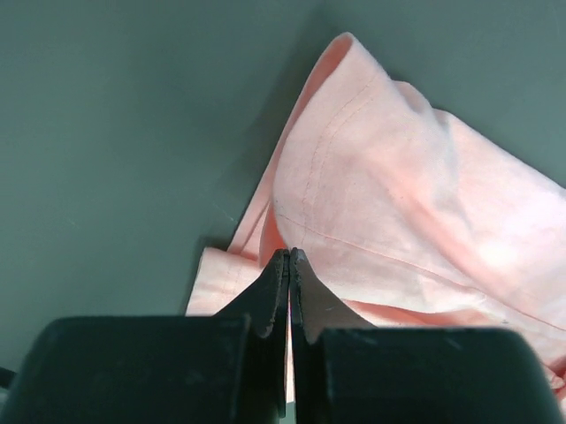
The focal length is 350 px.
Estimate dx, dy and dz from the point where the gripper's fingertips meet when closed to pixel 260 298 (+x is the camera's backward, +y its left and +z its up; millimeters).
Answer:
(57, 8, -4)

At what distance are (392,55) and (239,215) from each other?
12.0 cm

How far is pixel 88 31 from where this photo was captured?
14.4 cm

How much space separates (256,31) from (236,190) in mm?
80

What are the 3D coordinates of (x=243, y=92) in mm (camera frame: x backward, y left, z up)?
(-171, 22, 60)

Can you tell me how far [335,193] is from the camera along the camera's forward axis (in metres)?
0.19

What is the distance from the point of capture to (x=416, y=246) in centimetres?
21.8

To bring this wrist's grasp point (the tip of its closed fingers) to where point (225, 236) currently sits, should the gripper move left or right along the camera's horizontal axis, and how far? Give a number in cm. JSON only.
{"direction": "left", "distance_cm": 3.7}

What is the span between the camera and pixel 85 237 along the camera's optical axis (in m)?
0.18

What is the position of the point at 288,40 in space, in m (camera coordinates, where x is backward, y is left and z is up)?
(-0.165, -0.001, 0.083)

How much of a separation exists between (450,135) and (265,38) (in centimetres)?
11.9

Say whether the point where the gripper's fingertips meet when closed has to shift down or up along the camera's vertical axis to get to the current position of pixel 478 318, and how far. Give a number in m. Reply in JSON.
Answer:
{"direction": "down", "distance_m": 0.065}

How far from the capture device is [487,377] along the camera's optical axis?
0.100 ft

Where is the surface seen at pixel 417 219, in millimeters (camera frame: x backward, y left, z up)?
(-217, -82, -4)

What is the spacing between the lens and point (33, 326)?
0.651ft

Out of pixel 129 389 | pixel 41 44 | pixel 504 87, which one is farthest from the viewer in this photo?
pixel 504 87

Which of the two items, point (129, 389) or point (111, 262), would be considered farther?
point (111, 262)

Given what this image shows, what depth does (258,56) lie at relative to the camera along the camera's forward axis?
16.5 cm

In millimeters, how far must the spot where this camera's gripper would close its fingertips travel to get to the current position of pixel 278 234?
47

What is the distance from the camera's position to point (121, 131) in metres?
0.16

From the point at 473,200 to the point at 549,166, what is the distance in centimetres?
7.0

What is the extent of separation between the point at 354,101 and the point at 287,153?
0.139 ft

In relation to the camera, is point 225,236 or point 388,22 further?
point 225,236

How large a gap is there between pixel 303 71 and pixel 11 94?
13.1 centimetres

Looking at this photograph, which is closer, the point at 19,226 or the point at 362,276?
the point at 19,226

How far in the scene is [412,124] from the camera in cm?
18.2

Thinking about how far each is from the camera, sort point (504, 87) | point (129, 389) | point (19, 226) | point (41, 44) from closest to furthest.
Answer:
1. point (129, 389)
2. point (41, 44)
3. point (19, 226)
4. point (504, 87)
